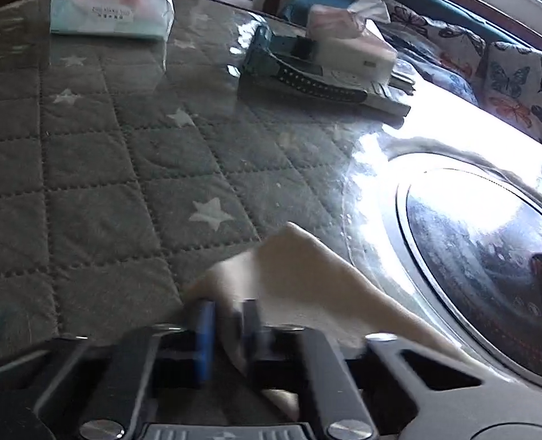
For the cream garment located at (310, 279) versus the spot at pixel (382, 235), closer to the camera is the cream garment located at (310, 279).
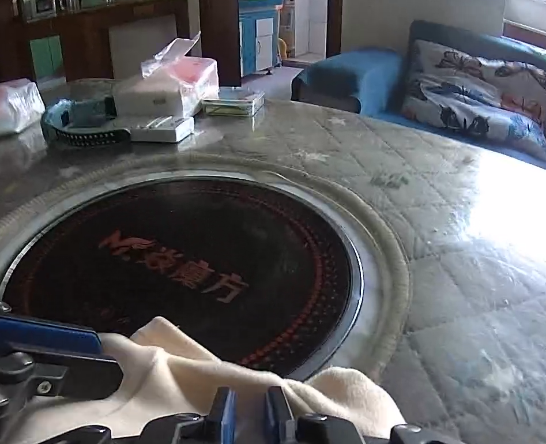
For the white power strip located at (162, 128) versus the cloth located at (179, 362), closer to the camera is the cloth.
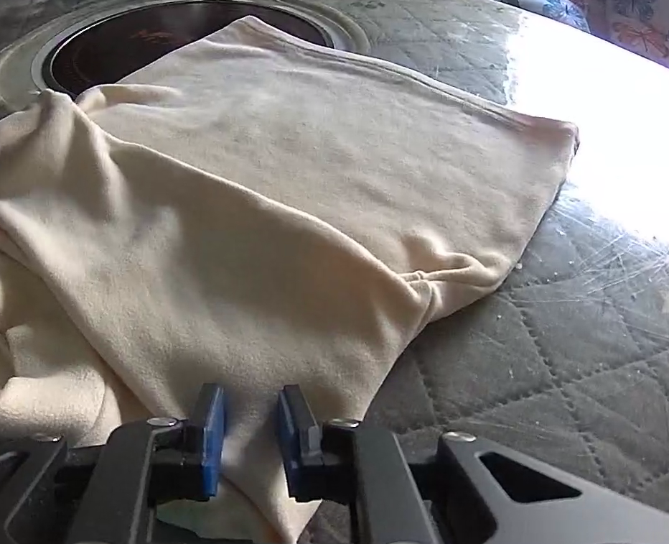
For the cream garment located at (250, 219) versus the spot at pixel (76, 371), closer to the camera is the spot at pixel (76, 371).
